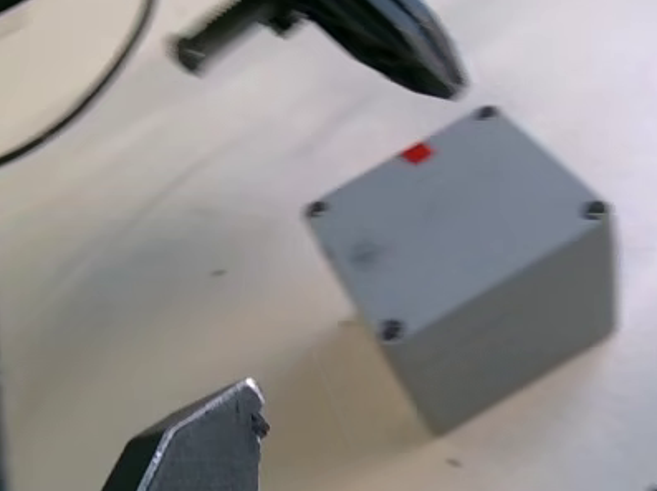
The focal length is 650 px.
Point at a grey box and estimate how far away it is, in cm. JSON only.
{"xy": [470, 250], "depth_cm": 19.5}
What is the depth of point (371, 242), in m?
0.207
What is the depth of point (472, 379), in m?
0.211
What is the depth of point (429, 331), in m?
0.184
